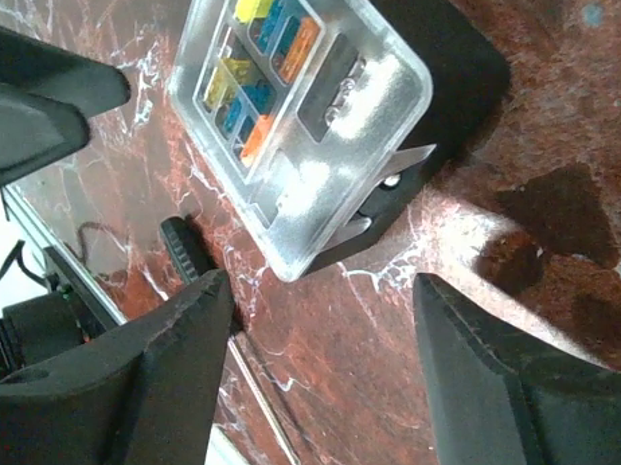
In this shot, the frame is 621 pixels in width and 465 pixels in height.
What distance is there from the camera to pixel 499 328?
0.097m

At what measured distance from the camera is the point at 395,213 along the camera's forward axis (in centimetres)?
16.6

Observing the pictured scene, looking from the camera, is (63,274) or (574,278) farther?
(63,274)

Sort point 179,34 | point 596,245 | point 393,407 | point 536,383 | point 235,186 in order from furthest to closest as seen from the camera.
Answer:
1. point 179,34
2. point 393,407
3. point 235,186
4. point 596,245
5. point 536,383

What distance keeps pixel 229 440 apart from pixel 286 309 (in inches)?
5.49

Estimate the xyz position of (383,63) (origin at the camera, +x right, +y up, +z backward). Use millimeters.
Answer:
(16, 37, -116)

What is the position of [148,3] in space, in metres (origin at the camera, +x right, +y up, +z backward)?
(-0.081, 0.115, -0.263)

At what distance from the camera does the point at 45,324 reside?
47.4 centimetres

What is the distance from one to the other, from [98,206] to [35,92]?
0.701 ft

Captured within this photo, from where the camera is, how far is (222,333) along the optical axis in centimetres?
13.5

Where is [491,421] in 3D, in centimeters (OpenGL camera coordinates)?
(2.8, -2.9, -8.1)

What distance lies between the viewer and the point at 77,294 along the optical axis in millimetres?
496

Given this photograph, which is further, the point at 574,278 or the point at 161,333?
the point at 574,278

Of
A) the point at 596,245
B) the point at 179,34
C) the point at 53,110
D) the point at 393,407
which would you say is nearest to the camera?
the point at 596,245

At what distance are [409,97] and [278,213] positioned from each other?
2.42 inches

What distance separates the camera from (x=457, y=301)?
114 millimetres

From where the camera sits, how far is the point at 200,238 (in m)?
0.288

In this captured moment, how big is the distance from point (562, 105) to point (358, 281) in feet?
0.320

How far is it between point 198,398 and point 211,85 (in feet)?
0.339

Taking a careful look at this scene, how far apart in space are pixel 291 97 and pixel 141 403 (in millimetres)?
91

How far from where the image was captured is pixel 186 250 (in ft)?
0.921

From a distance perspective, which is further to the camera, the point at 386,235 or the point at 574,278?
the point at 386,235

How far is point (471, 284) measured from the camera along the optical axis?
15.6 centimetres
